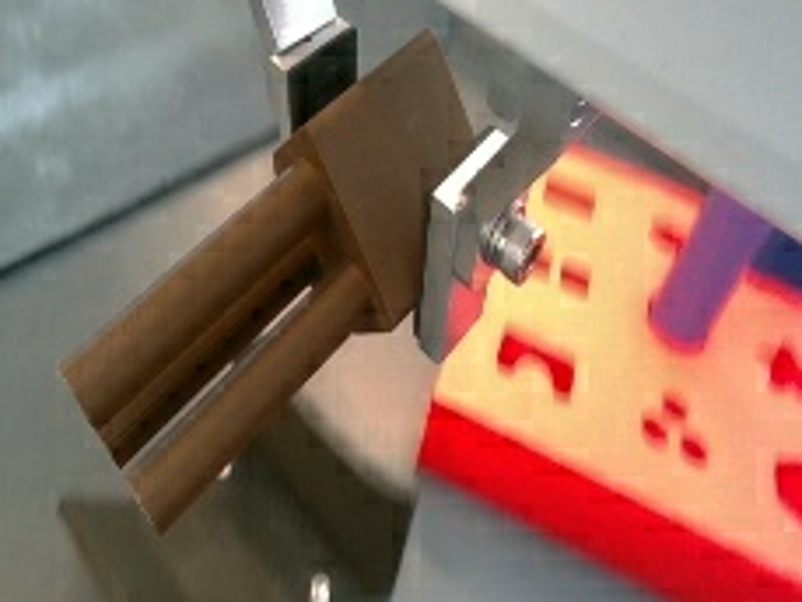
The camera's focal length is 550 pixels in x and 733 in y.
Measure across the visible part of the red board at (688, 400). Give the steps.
Physical span ~ 18.9 cm
Edge pixels: (602, 559), (752, 282)
Span in pixels = sqrt((752 - 602)**2 + (559 - 282)**2) = 315 px
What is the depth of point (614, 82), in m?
0.071
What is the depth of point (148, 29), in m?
0.417
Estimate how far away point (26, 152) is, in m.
0.367
